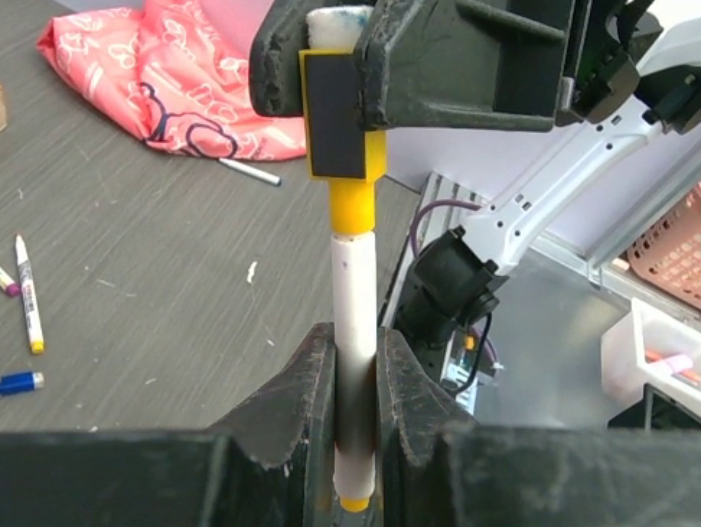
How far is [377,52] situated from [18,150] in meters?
0.644

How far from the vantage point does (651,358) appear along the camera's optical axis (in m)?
0.732

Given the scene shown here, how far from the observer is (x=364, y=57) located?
0.092 metres

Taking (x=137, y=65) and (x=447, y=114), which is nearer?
(x=447, y=114)

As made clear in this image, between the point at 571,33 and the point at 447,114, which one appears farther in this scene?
the point at 571,33

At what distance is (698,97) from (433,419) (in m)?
0.473

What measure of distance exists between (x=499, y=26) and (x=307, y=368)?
0.299 ft

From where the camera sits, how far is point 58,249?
0.557 meters

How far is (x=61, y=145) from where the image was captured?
0.642 m

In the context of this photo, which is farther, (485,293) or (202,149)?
(202,149)

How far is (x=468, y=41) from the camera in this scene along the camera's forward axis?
0.124m

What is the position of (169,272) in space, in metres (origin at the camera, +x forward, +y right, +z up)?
(0.589, -0.188, -0.009)

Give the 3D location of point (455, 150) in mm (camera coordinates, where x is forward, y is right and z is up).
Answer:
(858, 159, 170)

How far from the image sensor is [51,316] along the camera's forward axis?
0.510 metres

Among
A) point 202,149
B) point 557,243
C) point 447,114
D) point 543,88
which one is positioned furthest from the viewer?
point 557,243

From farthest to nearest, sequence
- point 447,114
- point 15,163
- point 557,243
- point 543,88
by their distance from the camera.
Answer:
point 557,243, point 15,163, point 543,88, point 447,114

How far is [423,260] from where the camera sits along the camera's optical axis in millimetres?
574

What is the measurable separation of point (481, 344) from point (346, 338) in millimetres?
581

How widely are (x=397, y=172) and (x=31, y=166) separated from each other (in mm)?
515

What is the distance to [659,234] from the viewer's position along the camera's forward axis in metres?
0.873

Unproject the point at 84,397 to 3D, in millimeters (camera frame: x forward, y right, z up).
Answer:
(477, -225, -114)

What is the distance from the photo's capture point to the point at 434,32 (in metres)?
0.106

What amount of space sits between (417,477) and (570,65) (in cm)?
14.8
